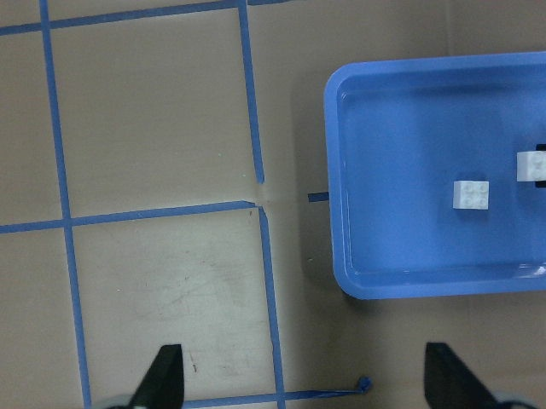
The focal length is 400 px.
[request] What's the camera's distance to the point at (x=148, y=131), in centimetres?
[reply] 48.0 centimetres from the camera.
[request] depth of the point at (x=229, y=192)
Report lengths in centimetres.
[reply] Roughly 48.0 centimetres.
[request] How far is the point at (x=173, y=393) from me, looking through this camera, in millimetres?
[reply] Roughly 132 millimetres from the viewpoint.
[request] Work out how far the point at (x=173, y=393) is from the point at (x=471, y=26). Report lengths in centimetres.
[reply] ~50.7 centimetres
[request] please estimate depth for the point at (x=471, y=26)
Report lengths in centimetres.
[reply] It's roughly 46.5 centimetres from the lens.
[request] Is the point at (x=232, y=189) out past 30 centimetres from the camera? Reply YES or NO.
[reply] YES.
